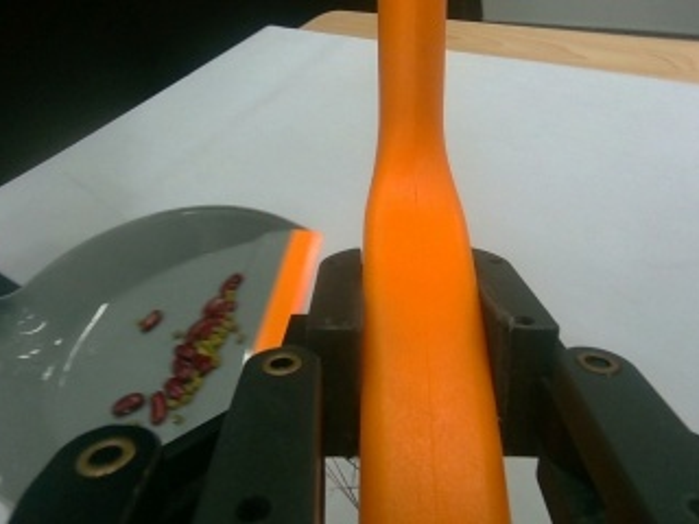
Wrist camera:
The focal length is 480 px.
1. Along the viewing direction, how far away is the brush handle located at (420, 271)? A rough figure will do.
I'd estimate 0.09 metres.
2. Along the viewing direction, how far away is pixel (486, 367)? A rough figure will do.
I'd estimate 0.08 metres.
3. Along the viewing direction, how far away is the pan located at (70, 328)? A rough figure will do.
I'd estimate 0.28 metres.
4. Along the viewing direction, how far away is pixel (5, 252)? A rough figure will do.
I'd estimate 0.37 metres.
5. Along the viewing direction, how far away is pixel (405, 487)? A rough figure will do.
I'd estimate 0.07 metres.
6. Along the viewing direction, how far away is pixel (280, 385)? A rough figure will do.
I'd estimate 0.07 metres.
